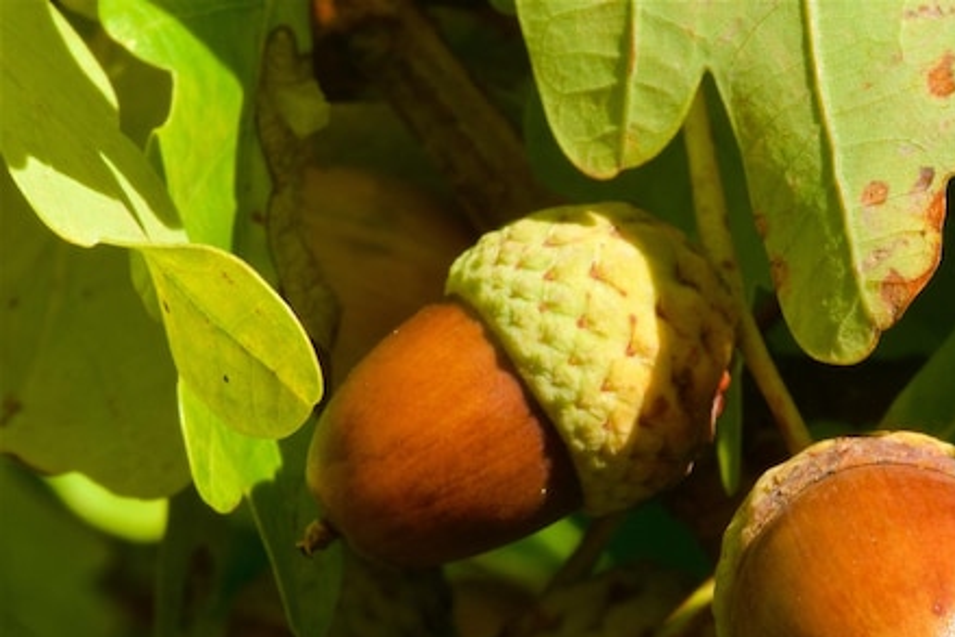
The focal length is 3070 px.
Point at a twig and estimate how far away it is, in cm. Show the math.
Location: (732, 275)
Edges: (697, 92), (792, 448)
Size in pixels = √((792 − 697)² + (448 − 92)²) = 368 px
Real size ≈ 2.2 cm
Distance from the camera = focal length × real size / size in pixels = 3070 × 2.2 / 368 = 18.4 cm
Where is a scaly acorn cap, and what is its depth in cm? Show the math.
Location: (608, 338)
Edges: (536, 214), (684, 475)
Size in pixels = √((684 − 536)² + (475 − 214)²) = 300 px
Real size ≈ 1.8 cm
Distance from the camera = focal length × real size / size in pixels = 3070 × 1.8 / 300 = 18.4 cm
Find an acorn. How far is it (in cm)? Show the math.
Location: (529, 388)
Edges: (316, 535), (712, 270)
Size in pixels = √((712 − 316)² + (535 − 270)²) = 476 px
Real size ≈ 2.8 cm
Distance from the camera = focal length × real size / size in pixels = 3070 × 2.8 / 476 = 18.1 cm
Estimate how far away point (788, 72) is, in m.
0.174
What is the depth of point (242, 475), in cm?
18.0
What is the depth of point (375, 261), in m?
0.216
